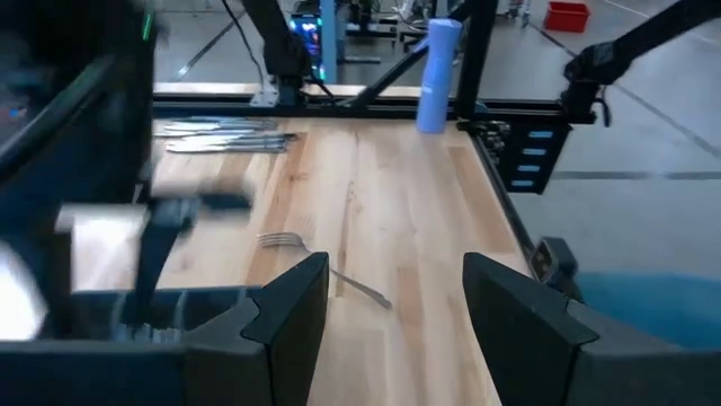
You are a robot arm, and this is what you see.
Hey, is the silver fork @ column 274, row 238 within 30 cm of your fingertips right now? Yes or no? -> no
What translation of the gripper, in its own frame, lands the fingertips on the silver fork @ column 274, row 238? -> left 13.0 cm, down 15.1 cm, forward 34.6 cm
